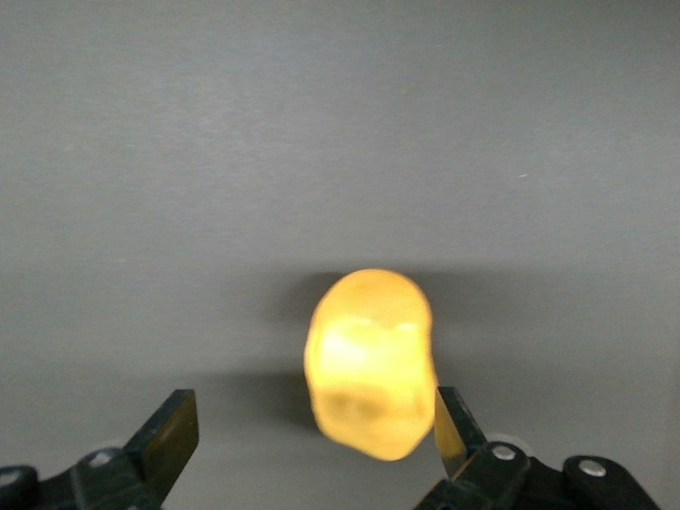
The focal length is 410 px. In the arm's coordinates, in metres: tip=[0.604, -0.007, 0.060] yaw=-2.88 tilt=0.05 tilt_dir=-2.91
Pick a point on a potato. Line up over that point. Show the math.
Potato: pixel (371, 362)
Going straight down, the gripper lands at: (317, 401)
Error right in the picture ≈ 0.023 m
Error up in the picture ≈ 0.019 m
Picture right, in the arm's axes = (cos(yaw), sin(yaw)) = (cos(-2.88), sin(-2.88)) = (-0.966, -0.259)
Picture up, in the arm's axes = (-sin(yaw), cos(yaw)) = (0.259, -0.966)
Move = error right · picture right + error up · picture up = 0.023 · (-0.966, -0.259) + 0.019 · (0.259, -0.966) = (-0.017, -0.024) m
Goal = tip + move = (0.604, -0.007) + (-0.017, -0.024) = (0.587, -0.031) m
Length of the move = √((-0.017)² + (-0.024)²) = 0.029 m
Already lined up (within 0.02 m)? 0.029 ≥ 0.02, so no
